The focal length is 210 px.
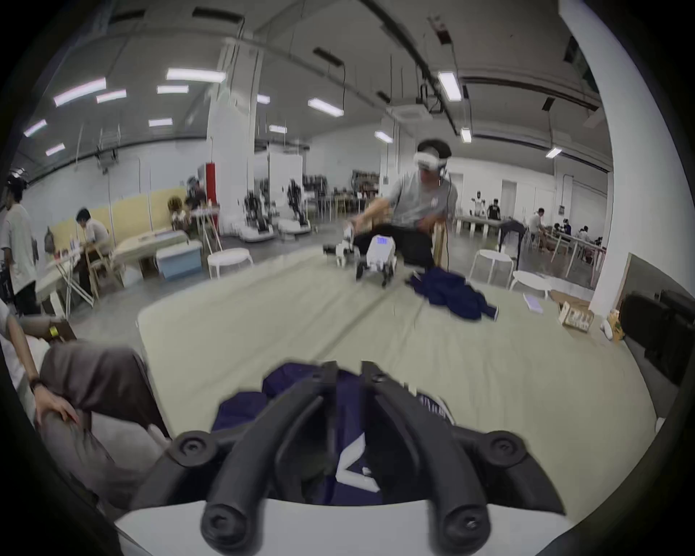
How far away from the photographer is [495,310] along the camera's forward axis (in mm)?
620

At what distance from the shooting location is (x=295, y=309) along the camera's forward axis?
64.0cm

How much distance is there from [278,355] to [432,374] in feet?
1.17

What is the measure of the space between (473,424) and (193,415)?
0.52 meters

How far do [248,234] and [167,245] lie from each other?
4.722ft

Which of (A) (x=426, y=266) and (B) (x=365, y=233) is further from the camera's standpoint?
(B) (x=365, y=233)

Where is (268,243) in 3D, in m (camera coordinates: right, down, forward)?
(-1.424, -0.625, 3.471)

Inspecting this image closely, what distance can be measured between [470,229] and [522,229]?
15.556 feet

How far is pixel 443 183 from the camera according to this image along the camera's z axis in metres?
1.17

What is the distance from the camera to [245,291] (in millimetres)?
749

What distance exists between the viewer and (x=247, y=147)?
3.46 metres

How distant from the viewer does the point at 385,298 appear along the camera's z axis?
722mm

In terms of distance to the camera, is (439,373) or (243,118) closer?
(439,373)

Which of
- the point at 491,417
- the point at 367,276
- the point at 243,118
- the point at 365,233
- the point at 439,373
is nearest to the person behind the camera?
the point at 491,417

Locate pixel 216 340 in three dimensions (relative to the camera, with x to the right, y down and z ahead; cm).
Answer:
(-36.1, 16.9, 47.7)

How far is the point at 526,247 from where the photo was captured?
14.965 ft

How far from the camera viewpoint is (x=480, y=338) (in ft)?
1.64

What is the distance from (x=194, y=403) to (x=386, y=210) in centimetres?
145.3

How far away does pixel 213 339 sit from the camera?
0.48 metres

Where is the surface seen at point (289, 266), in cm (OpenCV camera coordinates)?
(-29.7, -6.2, 101.2)

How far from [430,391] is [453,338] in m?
0.20

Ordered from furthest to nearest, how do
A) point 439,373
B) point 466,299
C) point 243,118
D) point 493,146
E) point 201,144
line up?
point 493,146
point 201,144
point 243,118
point 466,299
point 439,373
